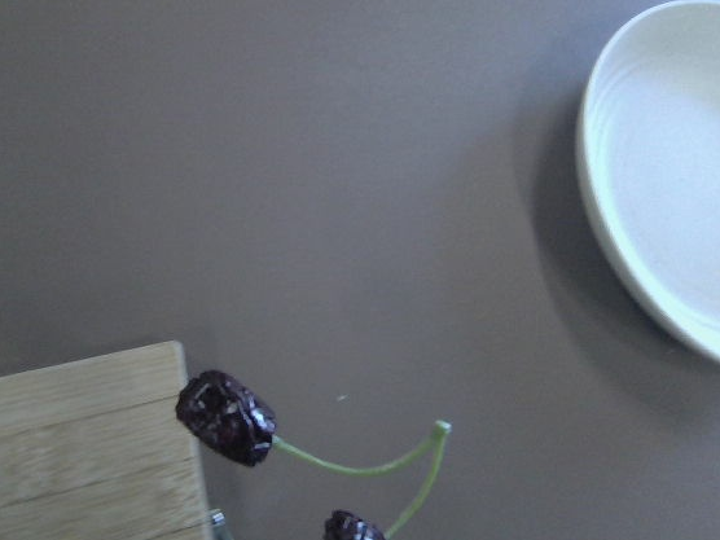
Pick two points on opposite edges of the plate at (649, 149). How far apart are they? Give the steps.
Actual span ≈ 15.7 cm
Edges: (650, 9), (650, 314)
Apparent span = 314 - 9 = 305 px
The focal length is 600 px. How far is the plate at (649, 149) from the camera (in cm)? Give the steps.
Distance = focal length · actual span / apparent span = 600 · 15.7 / 305 = 30.9 cm
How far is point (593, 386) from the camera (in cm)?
28.3
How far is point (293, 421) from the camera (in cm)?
24.7
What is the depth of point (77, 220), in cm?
24.9
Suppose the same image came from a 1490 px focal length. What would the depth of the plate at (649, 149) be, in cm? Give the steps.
Distance = focal length · actual span / apparent span = 1490 · 15.7 / 305 = 76.7 cm
